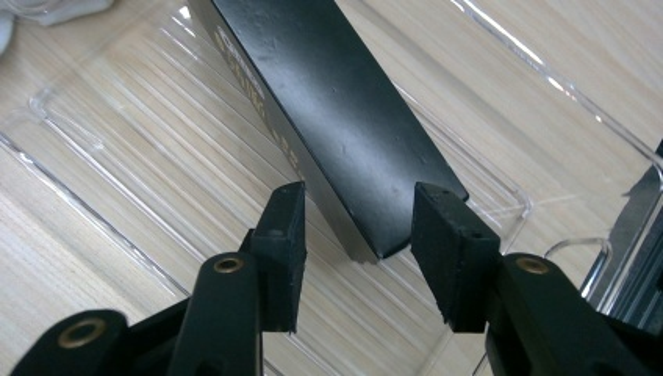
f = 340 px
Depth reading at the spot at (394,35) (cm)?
~22.3 cm
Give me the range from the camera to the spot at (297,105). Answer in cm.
~14.1 cm
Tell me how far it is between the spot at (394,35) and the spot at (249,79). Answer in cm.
~11.1 cm
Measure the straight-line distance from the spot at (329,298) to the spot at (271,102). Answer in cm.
~10.5 cm
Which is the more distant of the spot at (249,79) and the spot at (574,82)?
the spot at (574,82)
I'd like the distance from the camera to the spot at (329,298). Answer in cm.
~18.2 cm
